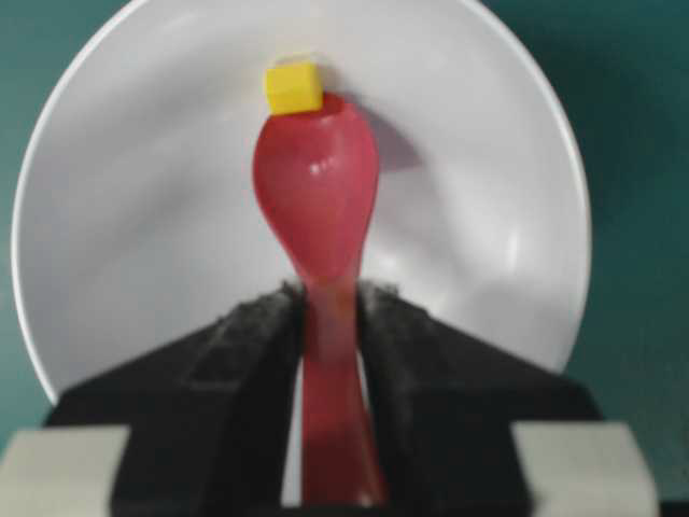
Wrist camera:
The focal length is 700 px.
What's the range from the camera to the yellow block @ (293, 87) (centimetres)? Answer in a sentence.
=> Looking through the camera, the yellow block @ (293, 87) is about 19.2 centimetres away.
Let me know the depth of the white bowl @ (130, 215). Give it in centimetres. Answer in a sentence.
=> The z-distance from the camera to the white bowl @ (130, 215) is 20.4 centimetres.
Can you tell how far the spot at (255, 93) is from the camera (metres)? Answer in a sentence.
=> The estimated depth of the spot at (255, 93) from the camera is 0.205 metres.
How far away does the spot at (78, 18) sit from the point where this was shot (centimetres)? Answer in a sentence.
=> The spot at (78, 18) sits 24.3 centimetres from the camera.
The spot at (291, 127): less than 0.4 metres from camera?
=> yes
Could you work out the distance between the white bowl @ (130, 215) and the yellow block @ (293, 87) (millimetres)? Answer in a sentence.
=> The yellow block @ (293, 87) lies at a distance from the white bowl @ (130, 215) of about 60 millimetres.
